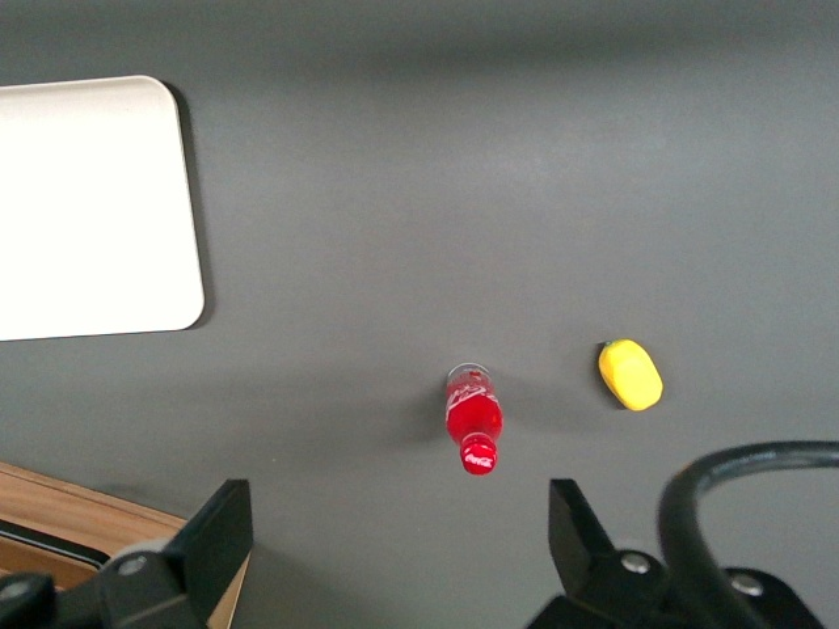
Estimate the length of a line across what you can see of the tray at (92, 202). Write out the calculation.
True span ≈ 27.2 cm
Opposite edges: (92, 80), (107, 335)
Span in pixels = √((107 − 92)² + (335 − 80)²) = 255 px
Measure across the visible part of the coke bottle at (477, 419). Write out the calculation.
True span ≈ 5.0 cm
Opposite edges: (445, 419), (502, 419)
Span in pixels = 502 − 445 = 57 px
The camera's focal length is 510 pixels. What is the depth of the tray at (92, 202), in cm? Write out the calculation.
Depth = focal length × true span ÷ span in pixels = 510 × 27.2 ÷ 255 = 54.4 cm
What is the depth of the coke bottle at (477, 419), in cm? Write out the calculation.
Depth = focal length × true span ÷ span in pixels = 510 × 5.0 ÷ 57 = 44.7 cm
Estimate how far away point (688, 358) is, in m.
0.558
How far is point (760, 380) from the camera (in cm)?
56.0
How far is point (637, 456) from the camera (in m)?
0.577
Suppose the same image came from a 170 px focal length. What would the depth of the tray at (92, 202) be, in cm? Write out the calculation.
Depth = focal length × true span ÷ span in pixels = 170 × 27.2 ÷ 255 = 18.1 cm
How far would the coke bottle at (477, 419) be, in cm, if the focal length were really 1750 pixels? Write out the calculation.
Depth = focal length × true span ÷ span in pixels = 1750 × 5.0 ÷ 57 = 153.5 cm
